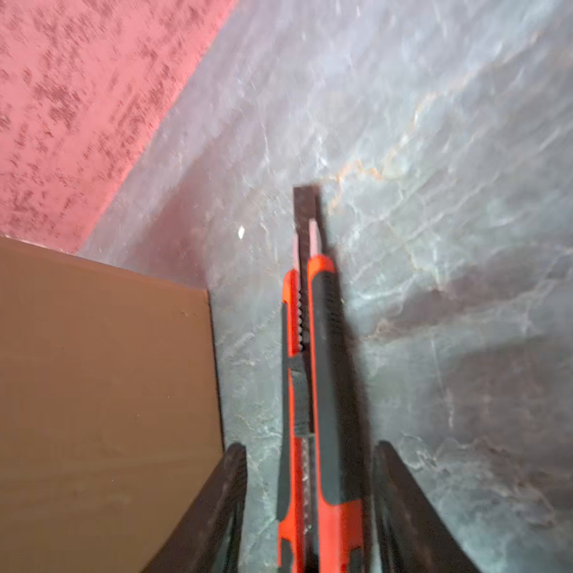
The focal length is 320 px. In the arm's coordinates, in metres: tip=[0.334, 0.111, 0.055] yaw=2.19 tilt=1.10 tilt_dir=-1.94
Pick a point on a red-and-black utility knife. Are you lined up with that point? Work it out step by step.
Red-and-black utility knife: at (321, 516)
Spot straight below the gripper: (388, 449)
Offset right in the image ≈ -0.021 m
Offset up in the image ≈ -0.021 m
Image right, in the arm's axes = (cos(yaw), sin(yaw)) = (cos(2.19), sin(2.19)) = (-0.580, 0.814)
Image up, in the arm's axes = (-sin(yaw), cos(yaw)) = (-0.814, -0.580)
Move = offset right × image right + offset up × image up = -0.021 × (-0.580, 0.814) + (-0.021) × (-0.814, -0.580) = (0.029, -0.005) m
Target = tip + move = (0.334, 0.111) + (0.029, -0.005) = (0.363, 0.106) m
Length of the move = √(0.029² + (-0.005)²) = 0.029 m
Lined up (within 0.02 m)? 0.029 ≥ 0.02, so no
